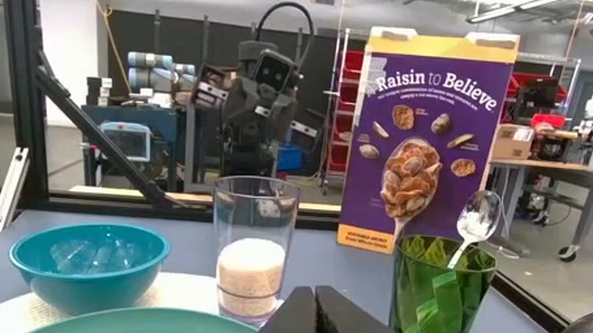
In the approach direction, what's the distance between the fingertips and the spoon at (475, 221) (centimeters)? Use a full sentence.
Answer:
Along the tool axis, the spoon at (475, 221) sits beyond the tool tip by 27.7 cm.
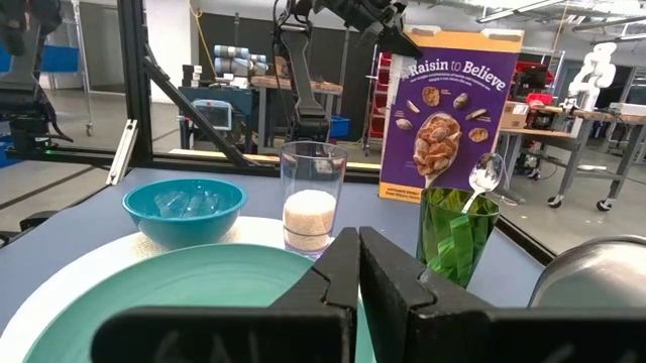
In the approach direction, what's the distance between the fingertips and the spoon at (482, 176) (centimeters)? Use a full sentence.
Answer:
Along the tool axis, the spoon at (482, 176) sits beyond the tool tip by 27.8 cm.
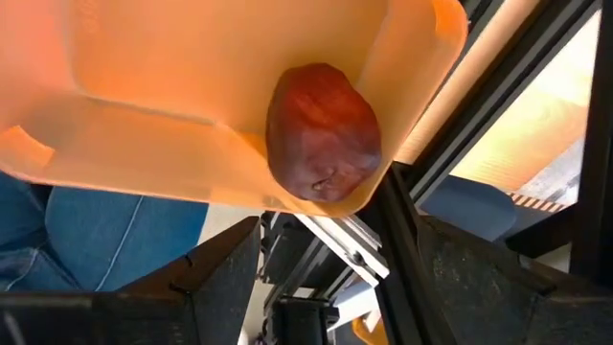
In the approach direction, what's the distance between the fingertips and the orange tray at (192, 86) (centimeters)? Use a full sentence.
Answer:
Along the tool axis, the orange tray at (192, 86) sits beyond the tool tip by 11.1 cm.
